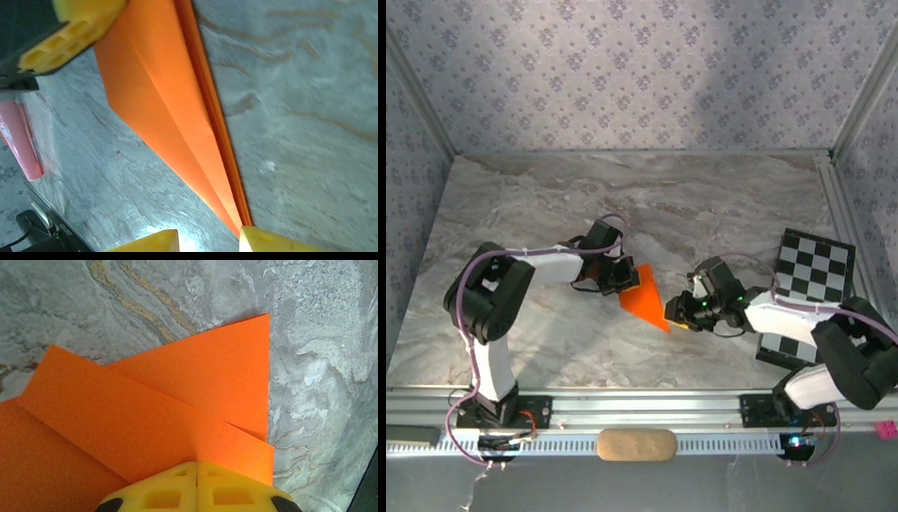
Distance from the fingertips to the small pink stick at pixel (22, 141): 41 cm.
